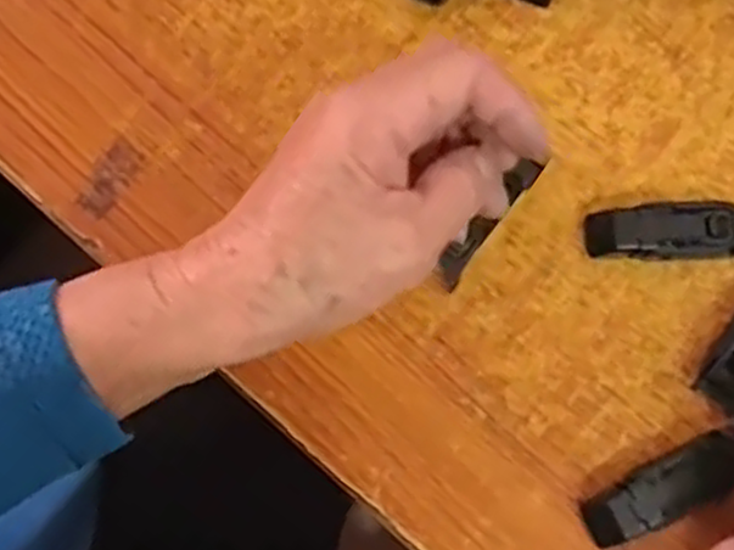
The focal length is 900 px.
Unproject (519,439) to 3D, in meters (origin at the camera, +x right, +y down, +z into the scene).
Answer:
(0.060, 0.065, 0.352)

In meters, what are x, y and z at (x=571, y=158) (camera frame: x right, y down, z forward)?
(0.085, -0.049, 0.369)

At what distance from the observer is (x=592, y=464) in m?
0.349

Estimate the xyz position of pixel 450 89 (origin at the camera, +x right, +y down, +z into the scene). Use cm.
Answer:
(2.6, -5.8, 27.9)

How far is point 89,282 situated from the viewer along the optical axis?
295mm

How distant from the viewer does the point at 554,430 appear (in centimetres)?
35.1

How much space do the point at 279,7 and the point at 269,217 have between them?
0.143 m

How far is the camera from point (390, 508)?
1.145ft

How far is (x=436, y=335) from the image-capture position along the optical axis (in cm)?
36.1

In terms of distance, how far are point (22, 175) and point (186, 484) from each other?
19.9 centimetres

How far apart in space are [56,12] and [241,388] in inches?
7.06

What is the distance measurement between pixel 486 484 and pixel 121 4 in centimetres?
25.2

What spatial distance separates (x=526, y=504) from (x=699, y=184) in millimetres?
148

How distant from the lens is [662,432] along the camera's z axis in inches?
13.73

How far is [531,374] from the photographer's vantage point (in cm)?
35.6

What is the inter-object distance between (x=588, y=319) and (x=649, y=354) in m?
0.028

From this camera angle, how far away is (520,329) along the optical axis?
359 mm

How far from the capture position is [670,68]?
14.66 inches
